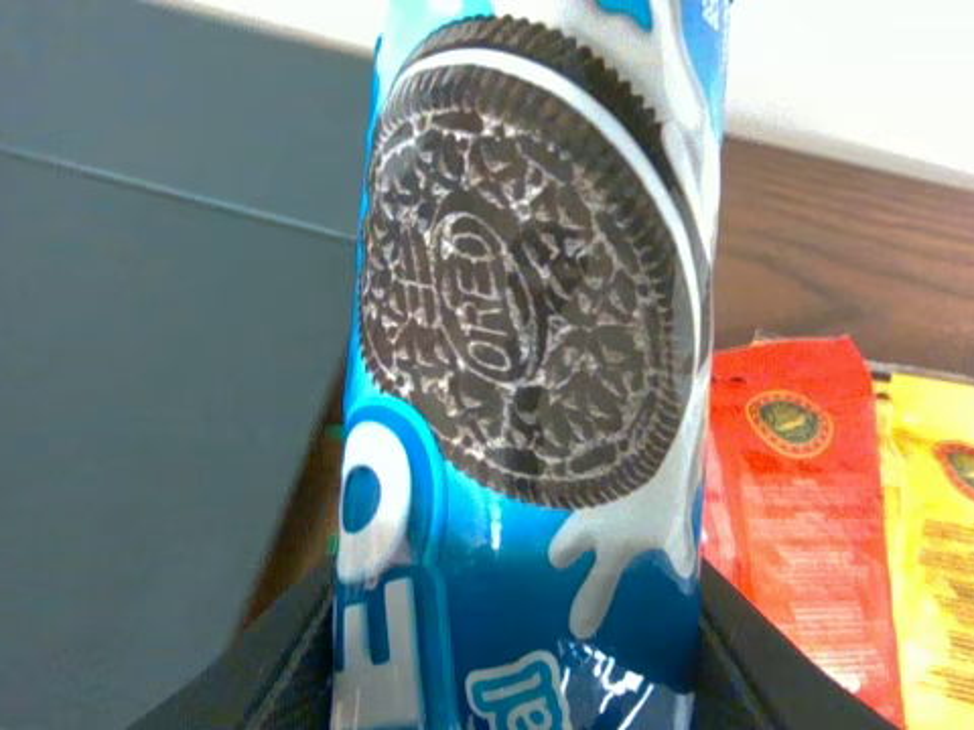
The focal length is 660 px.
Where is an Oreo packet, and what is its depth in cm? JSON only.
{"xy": [528, 378], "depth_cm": 6.7}
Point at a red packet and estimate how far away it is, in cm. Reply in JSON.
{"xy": [794, 426], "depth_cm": 22.4}
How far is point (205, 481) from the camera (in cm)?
24.2
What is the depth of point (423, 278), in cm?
7.1
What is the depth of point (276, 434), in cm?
24.6
